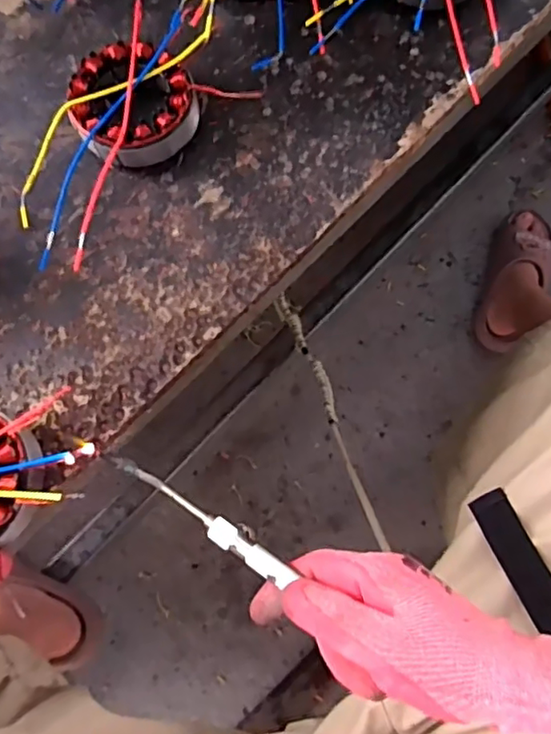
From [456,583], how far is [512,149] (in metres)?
0.806

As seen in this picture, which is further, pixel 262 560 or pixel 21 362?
pixel 21 362

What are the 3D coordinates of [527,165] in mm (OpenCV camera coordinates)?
(445, -361, 964)

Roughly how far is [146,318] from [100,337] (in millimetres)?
32

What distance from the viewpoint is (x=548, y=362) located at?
0.615 m

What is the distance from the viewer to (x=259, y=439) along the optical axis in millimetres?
923

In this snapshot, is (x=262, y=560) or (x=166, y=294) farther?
(x=166, y=294)

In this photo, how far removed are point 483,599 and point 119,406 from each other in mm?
321

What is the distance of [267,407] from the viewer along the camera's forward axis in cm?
92.9

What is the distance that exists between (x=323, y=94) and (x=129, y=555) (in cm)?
73.0

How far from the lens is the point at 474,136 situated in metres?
0.832

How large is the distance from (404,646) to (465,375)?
69.8cm

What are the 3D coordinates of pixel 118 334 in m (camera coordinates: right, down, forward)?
(-0.104, -0.025, 0.392)

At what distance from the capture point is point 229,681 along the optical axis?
0.874 m

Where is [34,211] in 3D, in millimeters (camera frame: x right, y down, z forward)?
(-169, -112, 406)

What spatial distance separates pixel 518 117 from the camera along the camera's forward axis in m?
0.832

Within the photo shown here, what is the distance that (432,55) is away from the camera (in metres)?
0.424

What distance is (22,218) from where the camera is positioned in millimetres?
401

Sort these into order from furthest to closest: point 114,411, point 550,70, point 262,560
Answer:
1. point 550,70
2. point 114,411
3. point 262,560

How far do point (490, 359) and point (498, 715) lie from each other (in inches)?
27.77

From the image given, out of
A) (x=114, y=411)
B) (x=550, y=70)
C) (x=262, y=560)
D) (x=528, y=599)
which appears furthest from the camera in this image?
(x=550, y=70)

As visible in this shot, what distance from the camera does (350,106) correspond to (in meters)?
0.419
